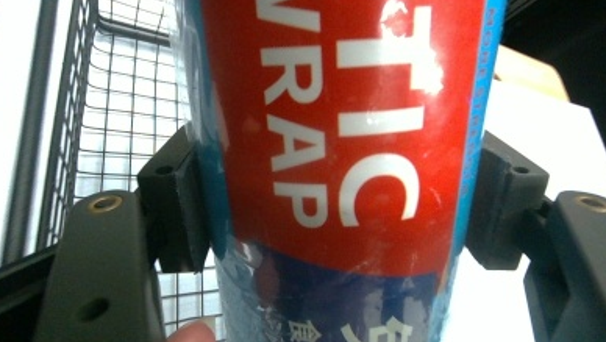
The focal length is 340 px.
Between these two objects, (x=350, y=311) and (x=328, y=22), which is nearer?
(x=328, y=22)

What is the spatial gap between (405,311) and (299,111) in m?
0.051

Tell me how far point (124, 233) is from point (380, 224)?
0.164 ft

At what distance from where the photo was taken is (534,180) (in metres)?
0.076

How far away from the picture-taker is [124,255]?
0.062 metres

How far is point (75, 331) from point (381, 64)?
0.199 feet

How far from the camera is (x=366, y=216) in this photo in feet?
0.213

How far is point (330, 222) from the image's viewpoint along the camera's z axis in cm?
6.5

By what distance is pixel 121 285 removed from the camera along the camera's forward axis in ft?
0.183

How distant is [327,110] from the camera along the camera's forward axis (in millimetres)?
57

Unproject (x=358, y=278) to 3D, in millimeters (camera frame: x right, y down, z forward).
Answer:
(12, 22, 70)

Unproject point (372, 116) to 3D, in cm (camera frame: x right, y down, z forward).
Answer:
(1.2, -0.9, 5.7)

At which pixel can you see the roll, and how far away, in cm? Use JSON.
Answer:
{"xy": [345, 171], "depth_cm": 6.1}

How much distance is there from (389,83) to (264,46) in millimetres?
21

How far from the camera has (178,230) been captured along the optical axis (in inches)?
3.20

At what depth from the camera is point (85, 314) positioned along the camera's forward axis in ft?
0.173
